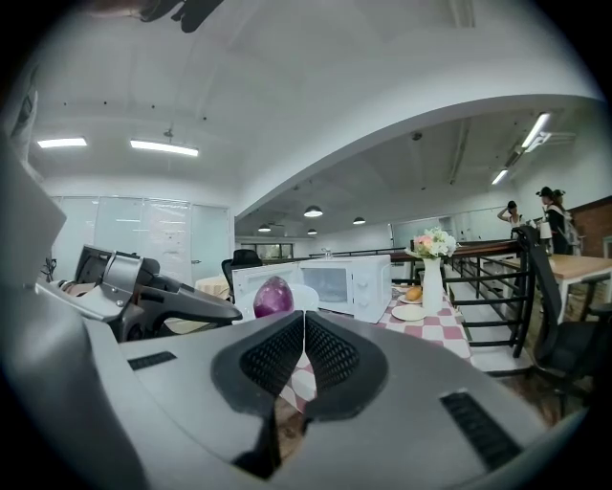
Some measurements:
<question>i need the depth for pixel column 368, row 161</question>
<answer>about 2.90 meters</answer>
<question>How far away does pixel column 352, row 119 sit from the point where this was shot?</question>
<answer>about 1.26 meters</answer>
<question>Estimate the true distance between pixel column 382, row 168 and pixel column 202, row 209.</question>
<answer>about 4.52 meters</answer>
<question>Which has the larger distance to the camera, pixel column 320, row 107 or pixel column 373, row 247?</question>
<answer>pixel column 373, row 247</answer>
